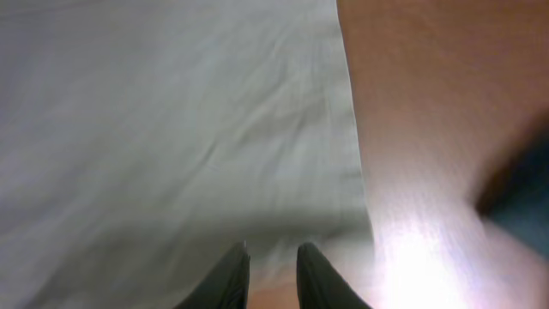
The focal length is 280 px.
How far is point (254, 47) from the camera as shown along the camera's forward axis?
21.1 centimetres

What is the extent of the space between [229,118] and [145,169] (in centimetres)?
8.9

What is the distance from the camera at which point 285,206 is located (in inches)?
9.60

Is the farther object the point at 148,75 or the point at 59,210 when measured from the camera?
the point at 59,210

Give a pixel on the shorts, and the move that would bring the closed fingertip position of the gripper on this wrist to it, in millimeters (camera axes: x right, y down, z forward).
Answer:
[172, 129], offset (-82, -55, 137)

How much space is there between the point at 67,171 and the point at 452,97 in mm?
330

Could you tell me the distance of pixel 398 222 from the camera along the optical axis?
0.241 m

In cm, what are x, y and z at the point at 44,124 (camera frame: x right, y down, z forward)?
(-19.7, -2.5, 23.8)

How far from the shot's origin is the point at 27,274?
282 millimetres

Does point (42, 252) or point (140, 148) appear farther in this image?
point (42, 252)

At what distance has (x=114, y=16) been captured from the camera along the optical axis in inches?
8.30

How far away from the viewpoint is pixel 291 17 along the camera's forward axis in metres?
0.203

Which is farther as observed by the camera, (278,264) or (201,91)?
(278,264)

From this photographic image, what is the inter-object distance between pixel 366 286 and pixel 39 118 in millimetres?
329

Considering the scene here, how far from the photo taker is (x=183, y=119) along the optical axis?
0.229 meters

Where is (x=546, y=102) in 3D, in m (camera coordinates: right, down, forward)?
(0.207, -0.038, 0.208)

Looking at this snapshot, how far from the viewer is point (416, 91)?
21.2 centimetres

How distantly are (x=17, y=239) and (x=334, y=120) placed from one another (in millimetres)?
324
